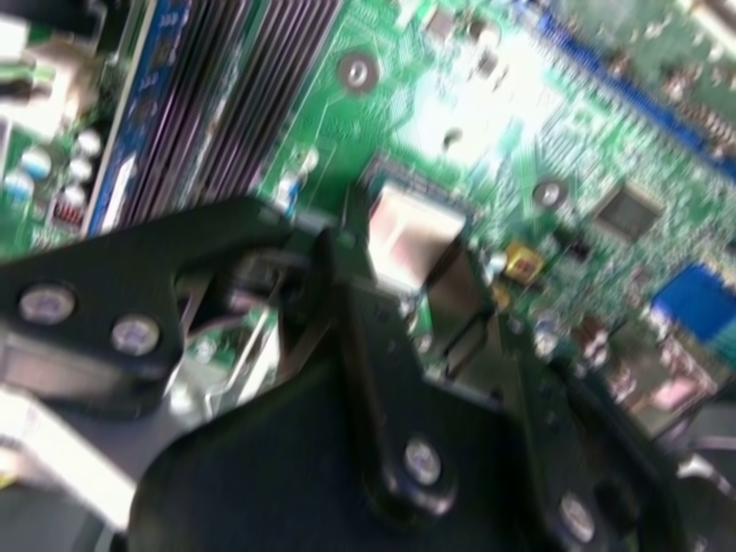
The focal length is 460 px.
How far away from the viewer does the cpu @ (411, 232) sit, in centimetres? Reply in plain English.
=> The cpu @ (411, 232) sits about 15.0 cm away.
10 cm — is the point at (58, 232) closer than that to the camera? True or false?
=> False.
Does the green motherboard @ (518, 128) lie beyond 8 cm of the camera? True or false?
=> True.
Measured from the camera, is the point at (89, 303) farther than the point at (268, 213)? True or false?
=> False.
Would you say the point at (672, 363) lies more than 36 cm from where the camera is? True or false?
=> False.
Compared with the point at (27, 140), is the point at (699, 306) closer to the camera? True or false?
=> False.
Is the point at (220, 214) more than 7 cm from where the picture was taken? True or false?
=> True.
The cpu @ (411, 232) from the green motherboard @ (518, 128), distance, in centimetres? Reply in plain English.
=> I'd say 4.6 cm.
